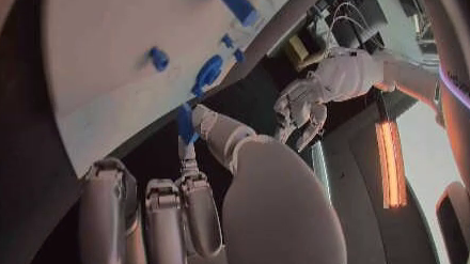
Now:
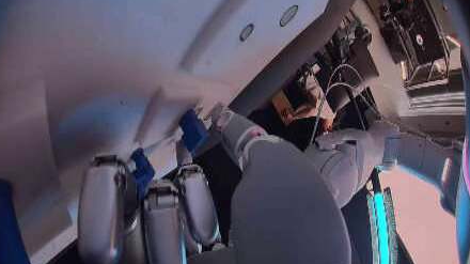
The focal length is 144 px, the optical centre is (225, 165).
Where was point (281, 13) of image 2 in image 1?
out of view
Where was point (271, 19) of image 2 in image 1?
out of view
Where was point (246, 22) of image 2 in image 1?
out of view
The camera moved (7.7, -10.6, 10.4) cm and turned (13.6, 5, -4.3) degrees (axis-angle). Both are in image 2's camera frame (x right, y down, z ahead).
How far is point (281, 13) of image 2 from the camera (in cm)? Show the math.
Same point in image 1: out of view, so can't triangulate
Estimated depth ≈ 8.4 cm
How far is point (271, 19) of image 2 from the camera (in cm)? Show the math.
Same point in image 1: out of view, so can't triangulate
Estimated depth ≈ 8.6 cm
